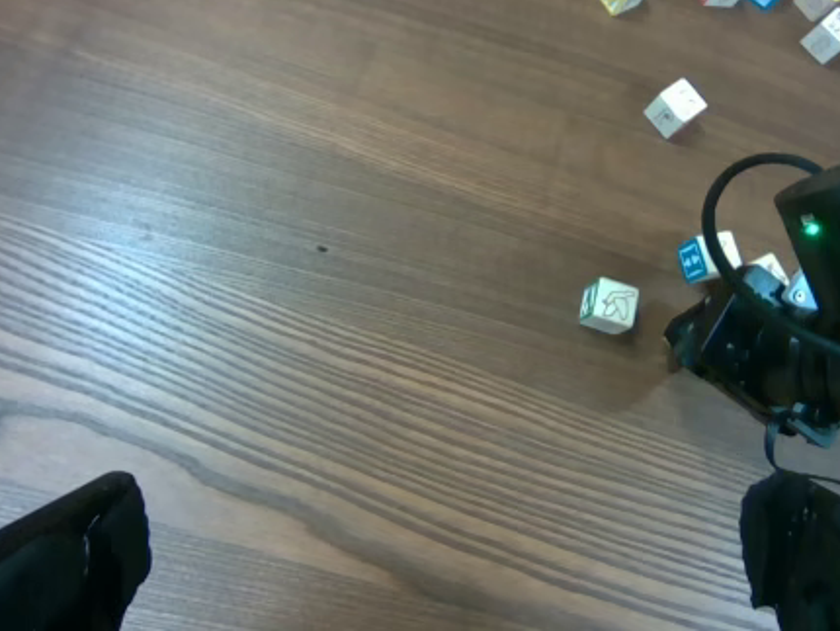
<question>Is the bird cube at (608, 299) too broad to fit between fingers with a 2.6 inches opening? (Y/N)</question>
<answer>N</answer>
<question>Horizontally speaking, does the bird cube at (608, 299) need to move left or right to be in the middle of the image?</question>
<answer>Left</answer>
